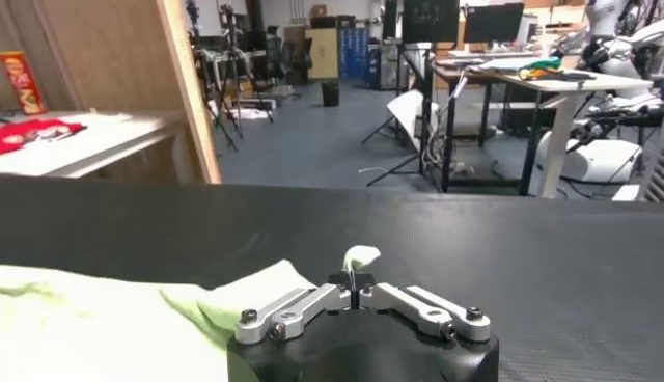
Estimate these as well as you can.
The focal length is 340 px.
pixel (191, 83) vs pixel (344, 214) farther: Pixel (191, 83)
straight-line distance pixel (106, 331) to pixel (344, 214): 0.27 m
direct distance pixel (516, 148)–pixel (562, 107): 1.83 m
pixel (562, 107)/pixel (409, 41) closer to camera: Pixel (562, 107)
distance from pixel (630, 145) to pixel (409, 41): 1.57 m
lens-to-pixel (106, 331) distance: 0.27 m
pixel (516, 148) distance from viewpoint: 2.99 m
